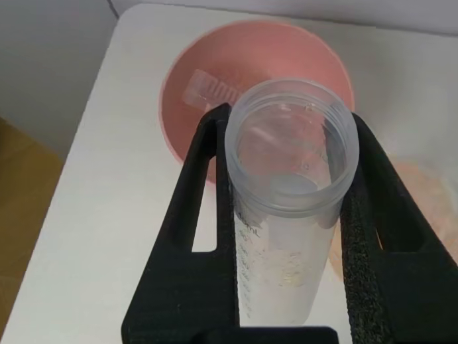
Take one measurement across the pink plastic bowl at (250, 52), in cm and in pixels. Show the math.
True size ~ 14.4 cm
Edges: (160, 107), (334, 52)
Apparent size = sqrt((334 - 160)**2 + (107 - 52)**2) = 182 px
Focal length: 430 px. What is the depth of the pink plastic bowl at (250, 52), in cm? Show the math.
Depth = focal length * true size / apparent size = 430 * 14.4 / 182 = 34.0 cm
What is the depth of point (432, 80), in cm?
40.5
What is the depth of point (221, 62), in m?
0.38
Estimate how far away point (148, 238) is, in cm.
37.3
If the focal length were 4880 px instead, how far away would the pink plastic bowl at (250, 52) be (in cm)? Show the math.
Depth = focal length * true size / apparent size = 4880 * 14.4 / 182 = 386.1 cm
